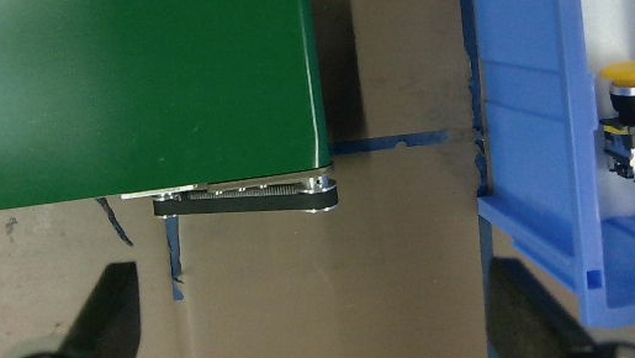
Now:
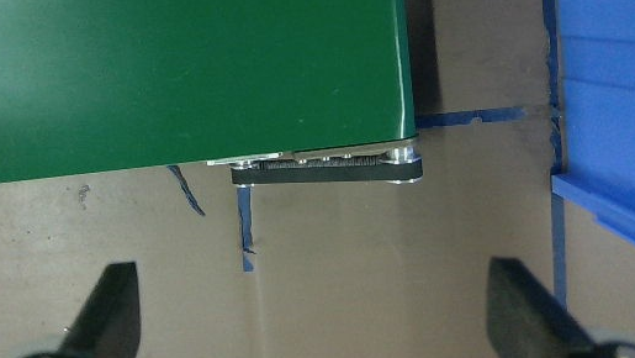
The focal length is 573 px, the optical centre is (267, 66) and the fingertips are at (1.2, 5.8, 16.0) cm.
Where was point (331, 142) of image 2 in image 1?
[246, 173]
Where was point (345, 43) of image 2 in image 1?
[258, 77]
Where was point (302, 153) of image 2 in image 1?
[219, 184]
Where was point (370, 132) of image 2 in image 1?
[283, 163]
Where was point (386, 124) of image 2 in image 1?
[299, 154]
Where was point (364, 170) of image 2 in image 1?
[281, 200]
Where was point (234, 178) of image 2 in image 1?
[156, 209]
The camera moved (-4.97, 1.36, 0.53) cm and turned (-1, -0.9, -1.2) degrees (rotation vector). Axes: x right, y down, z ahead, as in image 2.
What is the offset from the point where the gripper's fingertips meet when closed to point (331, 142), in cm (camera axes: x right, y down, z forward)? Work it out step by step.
In image 1: (246, 173)
Lens distortion: small
Without the rotation = (246, 173) rotated by (1, 0.9, 1.2) degrees = (253, 162)
Parallax in x = 253 − 331 = -78 px
Pixels from centre = 253 − 267 = -14 px
Depth = (focal length × move right − pixels from centre × move ahead) / parallax = (573 × (-4.97) − (-14) × 0.53) / (-78) = (-2847.81 − (-7.42)) / (-78) = -2840.39 / (-78) = 36.4 cm
Right of the camera = (x − centre x) × depth / focal length = (331 − 267) × 36.4 / 573 = 4.1 cm
Down from the camera = (y − centre y) × depth / focal length = (142 − 66) × 36.4 / 573 = 4.8 cm
Offset = (right, down, depth) − fingertips = (4.1, 4.8, 36.4) − (1.2, 5.8, 16.0) = (2.9, -1.0, 20.4) cm
If I closed now, would that point be between the fingertips? no
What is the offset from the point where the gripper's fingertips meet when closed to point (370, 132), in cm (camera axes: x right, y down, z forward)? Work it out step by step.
In image 1: (283, 163)
Lens distortion: small
Without the rotation = (283, 163) rotated by (1, 0.9, 1.2) degrees = (290, 153)
Parallax in x = 290 − 370 = -80 px
Pixels from centre = 290 − 267 = 23 px
Depth = (focal length × move right − pixels from centre × move ahead) / parallax = (573 × (-4.97) − 23 × 0.53) / (-80) = (-2847.81 − 12.19) / (-80) = -2860 / (-80) = 35.8 cm
Right of the camera = (x − centre x) × depth / focal length = (370 − 267) × 35.8 / 573 = 6.4 cm
Down from the camera = (y − centre y) × depth / focal length = (132 − 66) × 35.8 / 573 = 4.1 cm
Offset = (right, down, depth) − fingertips = (6.4, 4.1, 35.8) − (1.2, 5.8, 16.0) = (5.2, -1.7, 19.8) cm
If I closed now, would that point be between the fingertips? no
